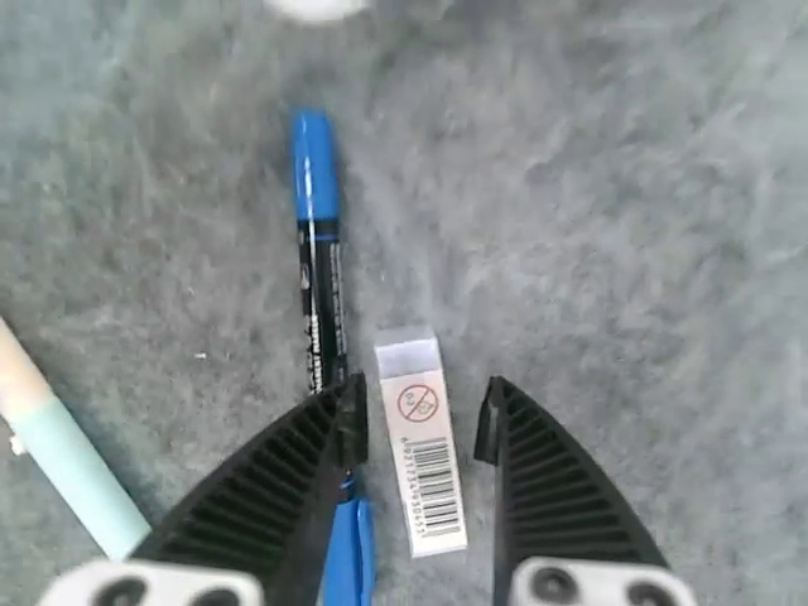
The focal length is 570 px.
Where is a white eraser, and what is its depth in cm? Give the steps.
Position in the image: (419, 469)
Edges: (404, 336), (443, 551)
Span in the image = √((443 - 404)² + (551 - 336)²) = 219 px
Actual span ≈ 6.3 cm
Distance = focal length × actual span / span in the image = 570 × 6.3 / 219 = 16.4 cm
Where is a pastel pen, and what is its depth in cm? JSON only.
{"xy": [63, 461], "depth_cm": 14.9}
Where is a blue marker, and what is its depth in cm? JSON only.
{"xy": [317, 253], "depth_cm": 14.1}
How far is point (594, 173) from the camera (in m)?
0.151
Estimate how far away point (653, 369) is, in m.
0.164
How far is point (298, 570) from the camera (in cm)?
8.7
